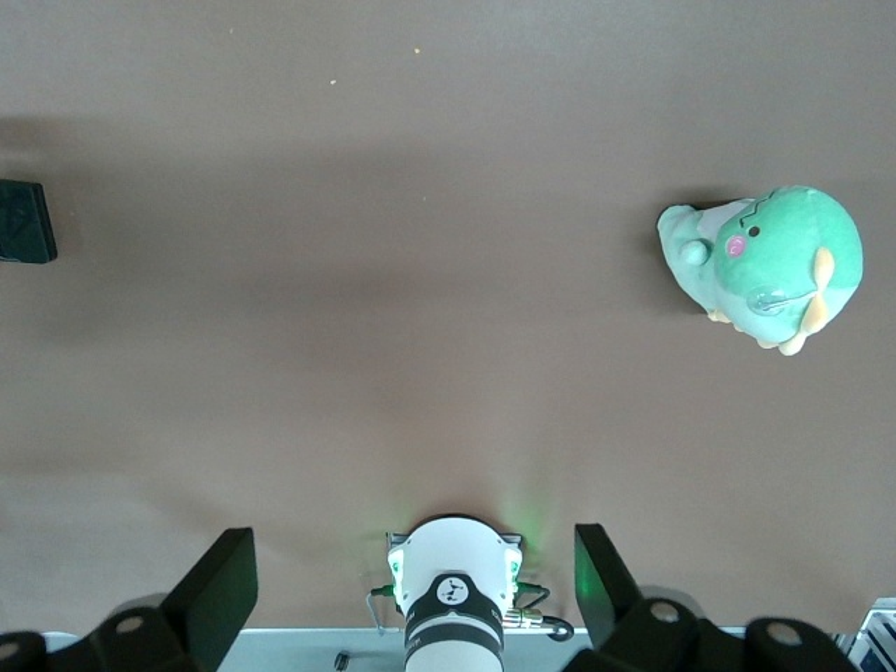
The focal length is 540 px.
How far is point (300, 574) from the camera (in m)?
0.803
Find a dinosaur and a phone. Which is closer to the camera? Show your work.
Dinosaur: at (763, 263), depth ≈ 40.7 cm
Phone: at (25, 221), depth ≈ 55.2 cm
Comparison: 40.7 < 55.2
Closer to the camera: dinosaur
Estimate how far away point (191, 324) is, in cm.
62.1
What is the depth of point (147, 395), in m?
0.666
